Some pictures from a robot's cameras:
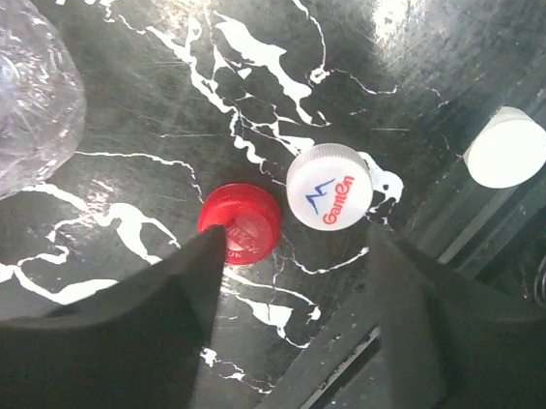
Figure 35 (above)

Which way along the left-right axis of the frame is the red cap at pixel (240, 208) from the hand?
Left
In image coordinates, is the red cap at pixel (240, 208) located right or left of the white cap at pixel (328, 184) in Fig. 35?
Left
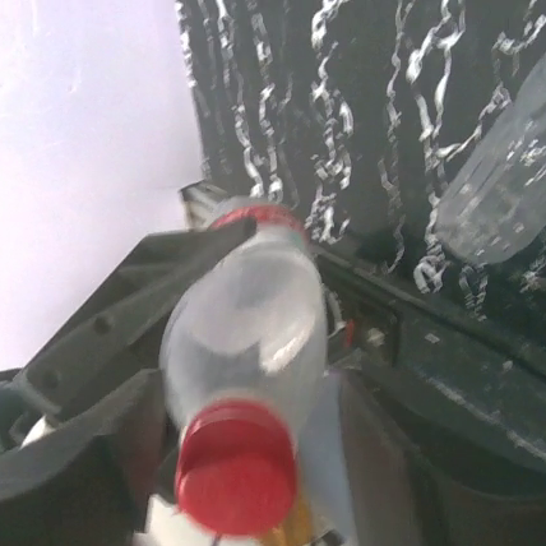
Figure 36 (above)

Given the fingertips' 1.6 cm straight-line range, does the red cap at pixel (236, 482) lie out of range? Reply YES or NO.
YES
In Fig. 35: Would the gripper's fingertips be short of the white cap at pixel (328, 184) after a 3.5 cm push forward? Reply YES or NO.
NO
